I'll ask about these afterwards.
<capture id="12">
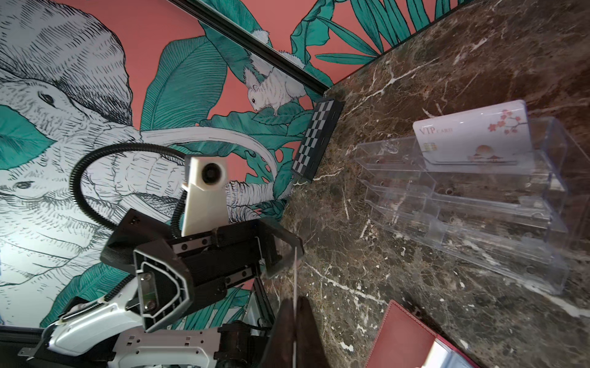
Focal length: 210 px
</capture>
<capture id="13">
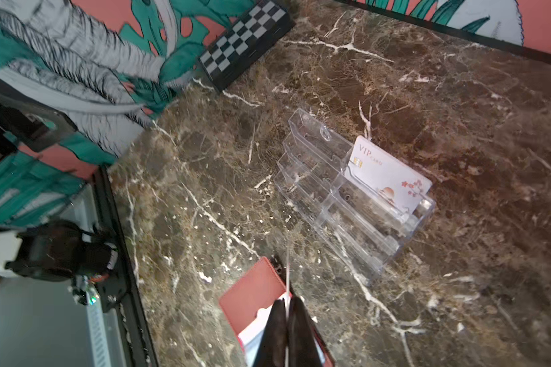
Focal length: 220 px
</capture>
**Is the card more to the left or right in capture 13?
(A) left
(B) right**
B

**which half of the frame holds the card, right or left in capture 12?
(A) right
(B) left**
A

